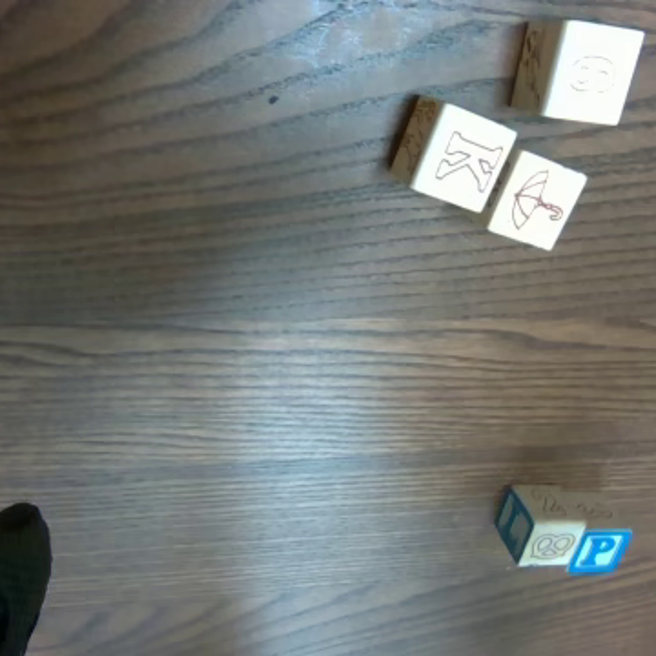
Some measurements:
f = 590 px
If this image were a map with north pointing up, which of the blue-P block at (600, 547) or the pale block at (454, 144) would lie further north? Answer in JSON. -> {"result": "the pale block"}
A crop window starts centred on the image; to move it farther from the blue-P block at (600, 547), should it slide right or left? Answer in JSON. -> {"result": "left"}
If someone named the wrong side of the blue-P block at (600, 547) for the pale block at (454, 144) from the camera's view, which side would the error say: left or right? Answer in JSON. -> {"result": "right"}
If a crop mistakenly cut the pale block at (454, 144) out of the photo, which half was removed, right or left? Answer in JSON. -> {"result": "right"}
